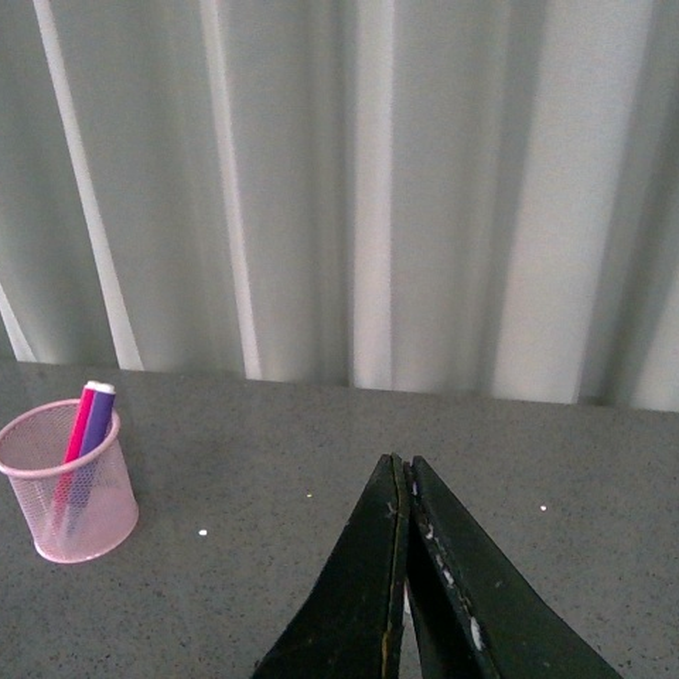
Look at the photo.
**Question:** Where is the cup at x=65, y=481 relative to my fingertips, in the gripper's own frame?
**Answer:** 0.203m to the left, 0.209m down, 0.216m forward

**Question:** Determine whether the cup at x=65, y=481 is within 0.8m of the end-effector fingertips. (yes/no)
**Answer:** yes

